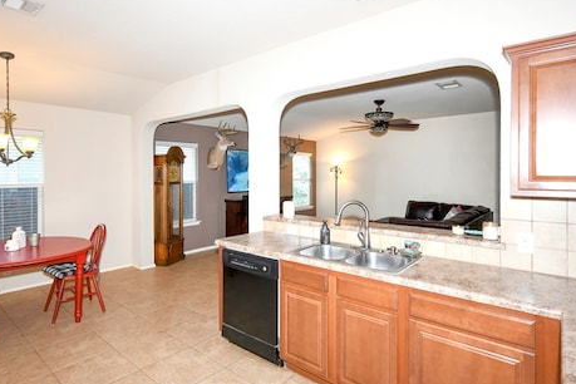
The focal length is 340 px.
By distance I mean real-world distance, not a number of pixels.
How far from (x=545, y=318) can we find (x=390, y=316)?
0.74 metres

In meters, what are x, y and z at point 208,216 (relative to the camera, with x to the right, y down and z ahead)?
(-1.60, 0.48, 6.67)

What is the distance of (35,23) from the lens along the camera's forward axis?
257 cm

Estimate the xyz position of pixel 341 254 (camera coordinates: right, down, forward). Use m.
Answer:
(0.43, 0.50, 2.79)

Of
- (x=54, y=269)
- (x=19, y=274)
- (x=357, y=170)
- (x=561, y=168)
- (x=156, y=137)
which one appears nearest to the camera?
(x=561, y=168)

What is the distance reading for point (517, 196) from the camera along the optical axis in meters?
2.02

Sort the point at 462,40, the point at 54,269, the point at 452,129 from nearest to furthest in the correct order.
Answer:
the point at 462,40
the point at 54,269
the point at 452,129

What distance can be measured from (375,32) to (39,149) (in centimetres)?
455

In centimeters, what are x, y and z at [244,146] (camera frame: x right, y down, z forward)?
(-98, -102, 733)

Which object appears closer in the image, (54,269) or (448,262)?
(448,262)

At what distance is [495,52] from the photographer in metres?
2.19

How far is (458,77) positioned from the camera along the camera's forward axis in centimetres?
435

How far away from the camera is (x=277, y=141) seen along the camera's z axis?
3.51 metres

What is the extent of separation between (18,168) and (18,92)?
1.02 metres

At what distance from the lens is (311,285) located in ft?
7.98

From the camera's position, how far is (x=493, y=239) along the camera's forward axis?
7.62ft

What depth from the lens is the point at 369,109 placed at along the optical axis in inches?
245

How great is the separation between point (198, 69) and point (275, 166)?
1.56 metres

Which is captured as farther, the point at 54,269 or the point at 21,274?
the point at 21,274

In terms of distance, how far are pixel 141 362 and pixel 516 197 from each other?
3.04 metres

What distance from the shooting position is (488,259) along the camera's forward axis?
2288 mm

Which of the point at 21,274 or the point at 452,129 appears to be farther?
the point at 452,129

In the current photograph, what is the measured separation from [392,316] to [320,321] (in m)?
0.54
